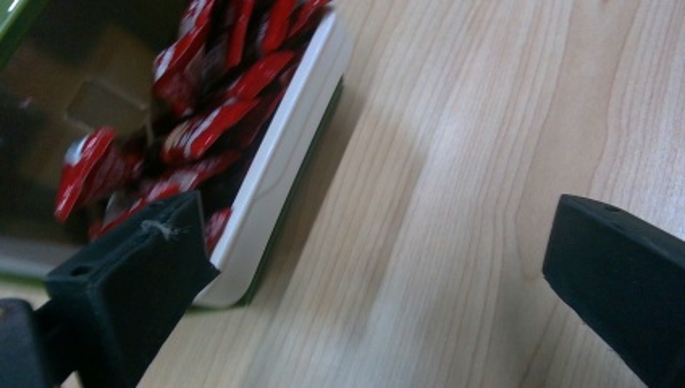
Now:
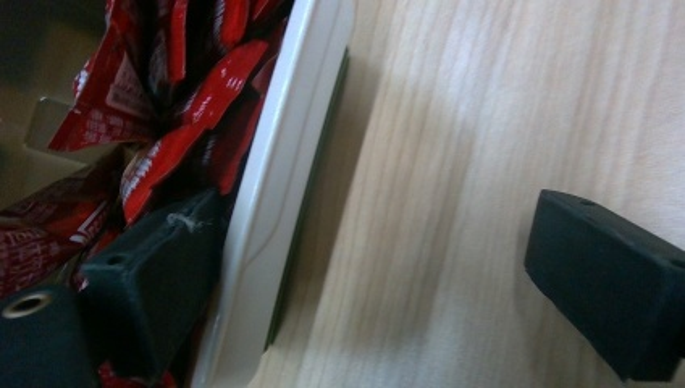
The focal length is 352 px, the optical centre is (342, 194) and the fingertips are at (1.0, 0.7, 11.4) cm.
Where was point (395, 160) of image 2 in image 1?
[369, 162]
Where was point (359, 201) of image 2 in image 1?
[338, 190]
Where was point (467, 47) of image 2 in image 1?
[430, 87]
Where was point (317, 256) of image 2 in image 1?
[298, 232]
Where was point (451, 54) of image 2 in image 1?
[418, 90]
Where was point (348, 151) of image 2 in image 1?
[333, 153]
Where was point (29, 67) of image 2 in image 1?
[84, 56]
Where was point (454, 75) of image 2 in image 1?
[419, 105]
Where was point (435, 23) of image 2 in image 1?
[409, 69]
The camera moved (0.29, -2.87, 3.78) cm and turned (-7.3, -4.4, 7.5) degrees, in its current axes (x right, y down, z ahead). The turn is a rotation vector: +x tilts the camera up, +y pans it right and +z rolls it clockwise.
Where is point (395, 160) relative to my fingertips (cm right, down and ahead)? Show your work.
Match in image 1: (369, 162)
Lens distortion: small
With the camera's turn undone = (369, 162) rotated by (7.3, 4.4, -7.5) degrees = (390, 110)
Disparity in y = 110 − 160 = -50 px
Pixels from centre = 110 − 194 = -84 px
Depth = (focal length × move down − pixels from centre × move ahead) ÷ disparity = (352 × (-2.87) − (-84) × 3.78) ÷ (-50) = (-1010.24 − (-317.52)) ÷ (-50) = -692.72 ÷ (-50) = 13.9 cm
Right of the camera = (x − centre x) × depth ÷ focal length = (395 − 342) × 13.9 ÷ 352 = 2.1 cm
Down from the camera = (y − centre y) × depth ÷ focal length = (160 − 194) × 13.9 ÷ 352 = -1.3 cm
From the fingertips = (right, down, depth) − fingertips = (2.1, -1.3, 13.9) − (1.0, 0.7, 11.4) = (1.1, -2.0, 2.5) cm
Would closing now pinch that exact spot? no
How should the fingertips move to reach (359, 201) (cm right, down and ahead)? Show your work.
Match in image 1: (338, 190)
Lens distortion: small
With the camera's turn undone = (338, 190) rotated by (7.3, 4.4, -7.5) degrees = (362, 144)
Disparity in y = 144 − 201 = -57 px
Pixels from centre = 144 − 194 = -50 px
Depth = (focal length × move down − pixels from centre × move ahead) ÷ disparity = (352 × (-2.87) − (-50) × 3.78) ÷ (-57) = (-1010.24 − (-189)) ÷ (-57) = -821.24 ÷ (-57) = 14.4 cm
Right of the camera = (x − centre x) × depth ÷ focal length = (359 − 342) × 14.4 ÷ 352 = 0.7 cm
Down from the camera = (y − centre y) × depth ÷ focal length = (201 − 194) × 14.4 ÷ 352 = 0.3 cm
From the fingertips = (right, down, depth) − fingertips = (0.7, 0.3, 14.4) − (1.0, 0.7, 11.4) = (-0.3, -0.4, 3.0) cm
Would closing now pinch that exact spot? no
